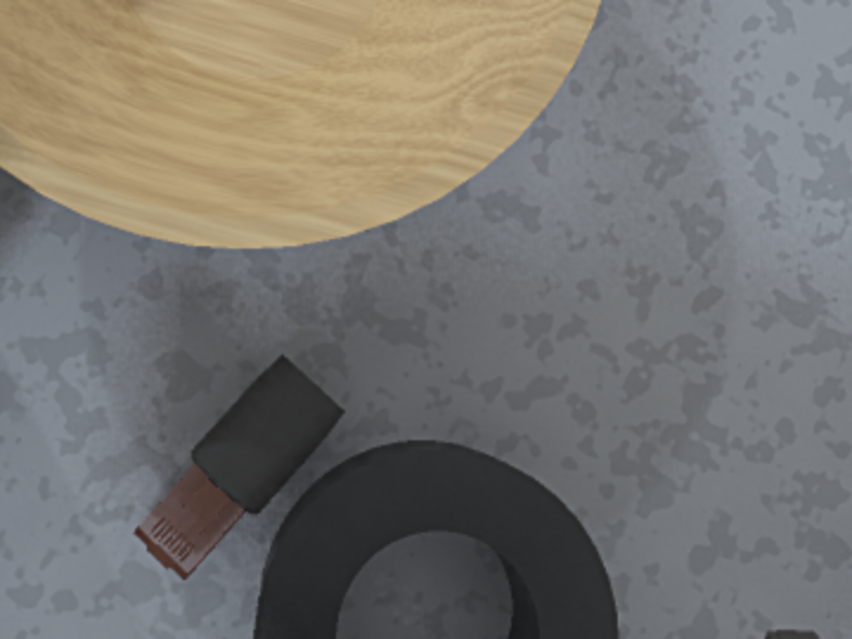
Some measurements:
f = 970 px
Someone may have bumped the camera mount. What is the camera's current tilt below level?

approximately 82 deg

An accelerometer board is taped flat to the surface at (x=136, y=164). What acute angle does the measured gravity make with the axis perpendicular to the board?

approximately 42 deg

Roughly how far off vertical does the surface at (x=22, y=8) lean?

approximately 48 deg

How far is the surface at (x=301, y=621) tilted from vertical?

approximately 90 deg

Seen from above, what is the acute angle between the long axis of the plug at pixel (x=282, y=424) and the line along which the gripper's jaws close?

approximately 49 deg

